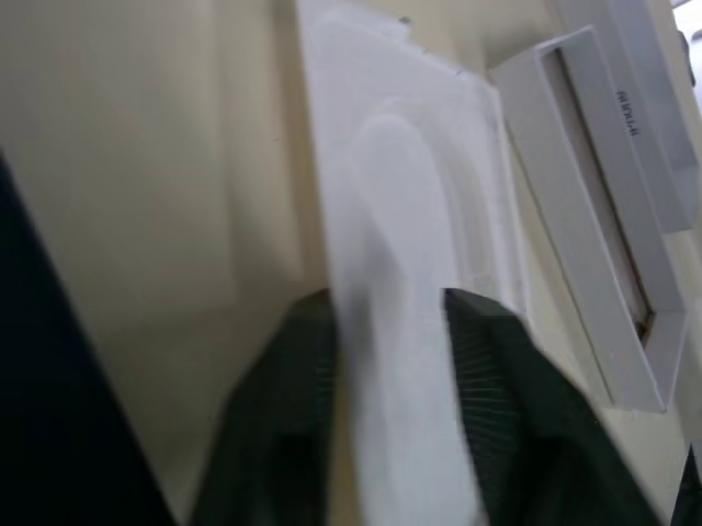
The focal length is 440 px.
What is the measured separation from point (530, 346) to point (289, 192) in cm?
6.6

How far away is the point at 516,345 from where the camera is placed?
0.07 m

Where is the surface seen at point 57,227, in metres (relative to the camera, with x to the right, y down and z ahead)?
(-0.052, -0.007, 0.075)

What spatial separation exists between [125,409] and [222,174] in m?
0.05

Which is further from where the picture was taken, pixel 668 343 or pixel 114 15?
pixel 668 343

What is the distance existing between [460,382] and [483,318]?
0.63 inches

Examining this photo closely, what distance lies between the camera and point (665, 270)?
281 millimetres

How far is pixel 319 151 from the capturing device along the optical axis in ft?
0.38

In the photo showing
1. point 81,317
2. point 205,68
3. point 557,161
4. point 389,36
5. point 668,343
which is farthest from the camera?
point 668,343

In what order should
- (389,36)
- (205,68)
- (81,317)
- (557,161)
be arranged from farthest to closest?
(557,161), (389,36), (205,68), (81,317)

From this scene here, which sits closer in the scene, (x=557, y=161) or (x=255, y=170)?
(x=255, y=170)

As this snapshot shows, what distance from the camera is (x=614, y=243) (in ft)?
0.88

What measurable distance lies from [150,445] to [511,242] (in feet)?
0.53

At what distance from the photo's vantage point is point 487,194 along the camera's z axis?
0.19 meters

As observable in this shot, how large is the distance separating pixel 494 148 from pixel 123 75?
6.22 inches

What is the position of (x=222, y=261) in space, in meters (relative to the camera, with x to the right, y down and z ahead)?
(-0.028, -0.001, 0.094)

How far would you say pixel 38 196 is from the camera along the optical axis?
74 millimetres

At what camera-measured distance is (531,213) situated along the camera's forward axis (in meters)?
0.20

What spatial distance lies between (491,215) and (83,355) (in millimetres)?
161

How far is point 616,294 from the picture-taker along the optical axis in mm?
207

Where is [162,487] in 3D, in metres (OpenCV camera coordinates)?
(-0.035, 0.041, 0.078)

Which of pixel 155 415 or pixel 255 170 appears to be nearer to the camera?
pixel 155 415

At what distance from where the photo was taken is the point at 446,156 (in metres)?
0.17
